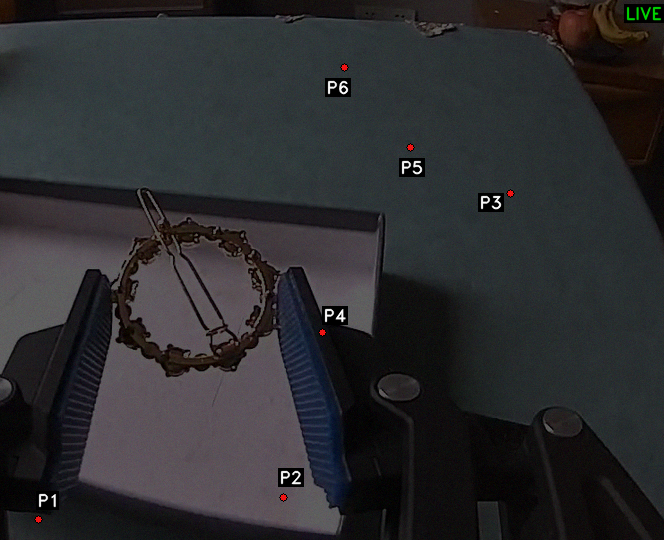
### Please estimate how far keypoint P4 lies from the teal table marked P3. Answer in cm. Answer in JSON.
{"result_cm": 30.7}

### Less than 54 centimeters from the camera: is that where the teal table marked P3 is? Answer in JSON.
{"result": true}

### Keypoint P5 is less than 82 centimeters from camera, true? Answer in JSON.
{"result": true}

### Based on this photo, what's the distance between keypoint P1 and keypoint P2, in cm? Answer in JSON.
{"result_cm": 10.7}

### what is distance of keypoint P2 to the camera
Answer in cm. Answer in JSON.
{"result_cm": 22.4}

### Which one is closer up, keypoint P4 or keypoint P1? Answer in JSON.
{"result": "keypoint P4"}

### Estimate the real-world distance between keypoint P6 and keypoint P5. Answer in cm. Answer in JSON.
{"result_cm": 13.8}

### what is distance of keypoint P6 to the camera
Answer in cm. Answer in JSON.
{"result_cm": 49.2}

